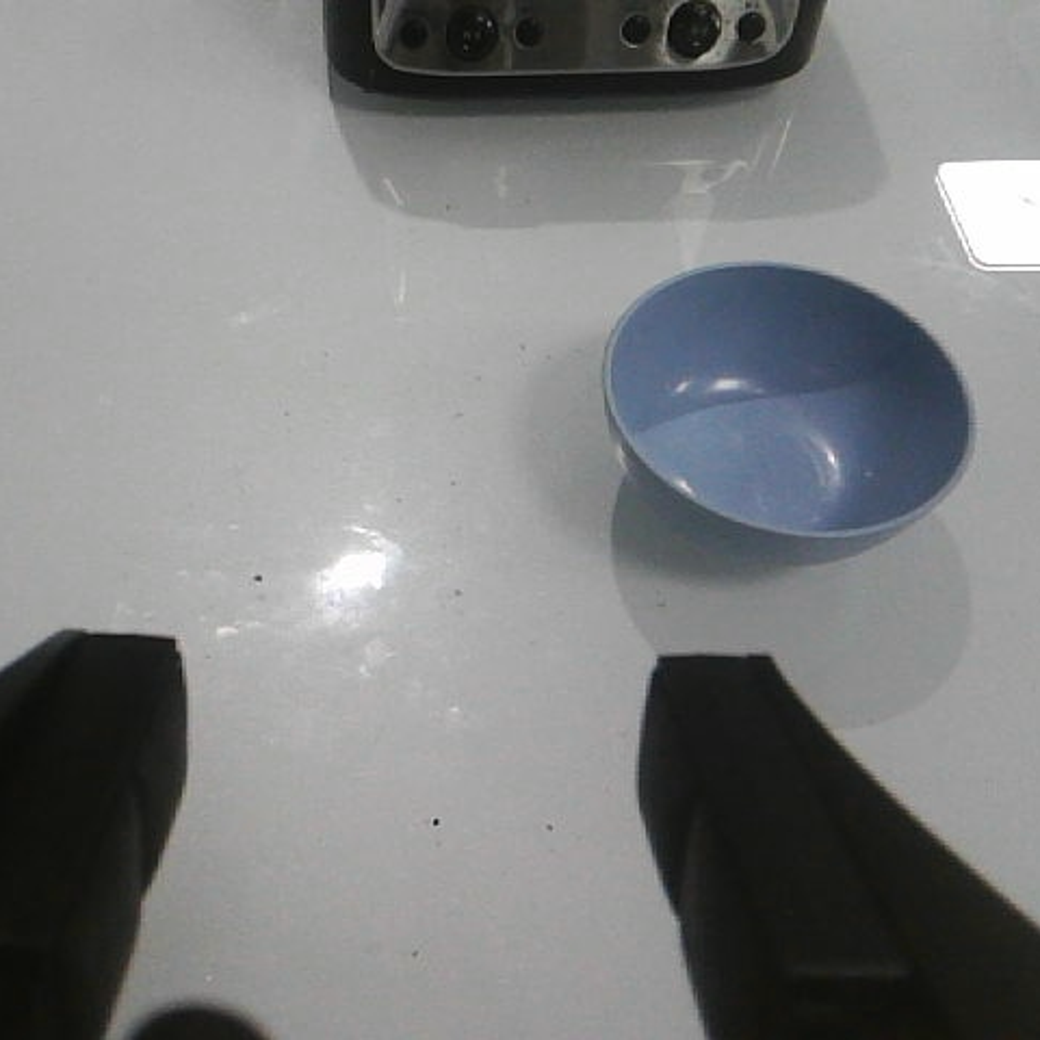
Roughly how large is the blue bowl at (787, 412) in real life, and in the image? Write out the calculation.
Actual span: about 13.3 cm
Edges: (607, 354), (963, 466)
Span in the image = sqrt((963 - 607)^2 + (466 - 354)^2) = 373 px
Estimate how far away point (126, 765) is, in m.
0.092
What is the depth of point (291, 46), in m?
0.632
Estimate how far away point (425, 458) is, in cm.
45.0
